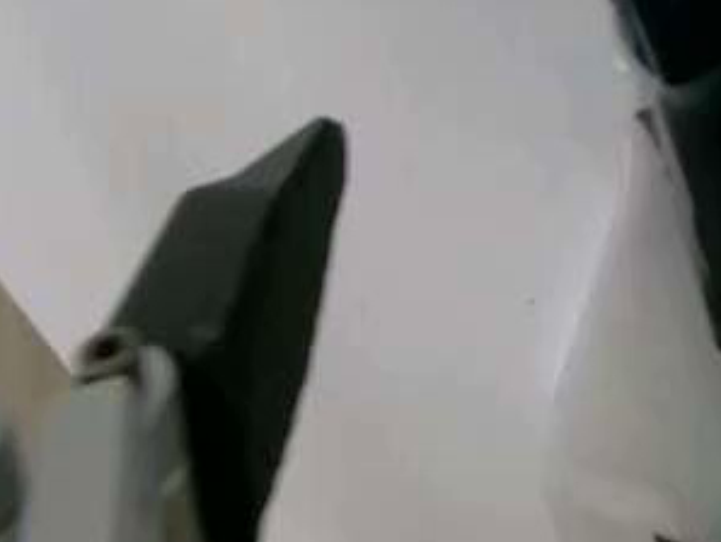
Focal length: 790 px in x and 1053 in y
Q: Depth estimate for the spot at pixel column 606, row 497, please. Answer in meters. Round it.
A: ~0.22 m
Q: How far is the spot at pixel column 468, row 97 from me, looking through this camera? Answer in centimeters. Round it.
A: ~21 cm
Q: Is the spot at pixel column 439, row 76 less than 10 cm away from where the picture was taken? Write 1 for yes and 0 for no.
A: 0
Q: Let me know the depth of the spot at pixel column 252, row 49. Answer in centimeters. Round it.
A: ~28 cm
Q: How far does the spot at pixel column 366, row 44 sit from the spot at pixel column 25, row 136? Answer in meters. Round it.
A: ~0.35 m
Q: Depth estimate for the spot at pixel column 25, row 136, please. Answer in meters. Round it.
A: ~0.51 m
